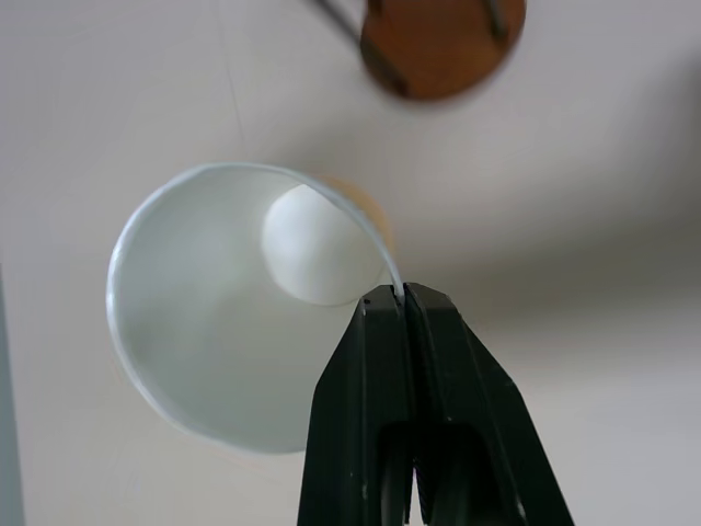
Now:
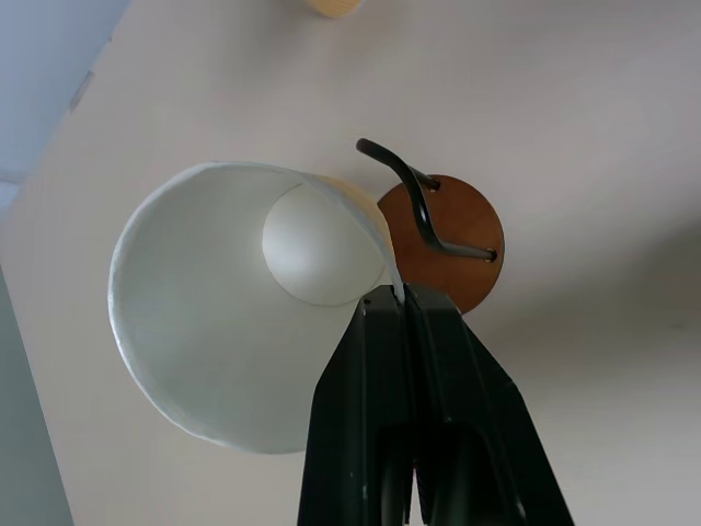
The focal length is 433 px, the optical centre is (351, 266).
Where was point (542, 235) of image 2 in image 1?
[571, 37]
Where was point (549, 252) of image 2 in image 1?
[570, 58]
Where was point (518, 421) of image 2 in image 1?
on the gripper
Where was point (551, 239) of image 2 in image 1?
[579, 43]
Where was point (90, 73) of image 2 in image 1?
out of view
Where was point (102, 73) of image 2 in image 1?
out of view
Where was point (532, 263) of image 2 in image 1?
[548, 67]
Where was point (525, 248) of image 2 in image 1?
[546, 48]
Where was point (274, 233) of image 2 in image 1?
moved
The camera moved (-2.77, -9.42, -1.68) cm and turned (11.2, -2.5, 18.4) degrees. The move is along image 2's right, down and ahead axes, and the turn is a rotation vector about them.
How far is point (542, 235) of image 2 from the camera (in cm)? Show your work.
In image 1: (571, 37)
Lens distortion: small
Without the rotation = (571, 37) rotated by (-11.2, 2.5, -18.4) degrees = (508, 78)
Parallax in y = 78 - 235 = -157 px
Pixels from centre = 78 - 266 = -188 px
Depth = (focal length * move down - pixels from centre * move ahead) / parallax = (433 * (-9.42) - (-188) * (-1.68)) / (-157) = (-4078.86 - 315.84) / (-157) = -4394.7 / (-157) = 28.0 cm
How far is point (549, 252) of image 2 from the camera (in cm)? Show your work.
In image 1: (570, 58)
Lens distortion: small
Without the rotation = (570, 58) rotated by (-11.2, 2.5, -18.4) degrees = (515, 94)
Parallax in y = 94 - 252 = -158 px
Pixels from centre = 94 - 266 = -172 px
Depth = (focal length * move down - pixels from centre * move ahead) / parallax = (433 * (-9.42) - (-172) * (-1.68)) / (-158) = (-4078.86 - 288.96) / (-158) = -4367.82 / (-158) = 27.6 cm
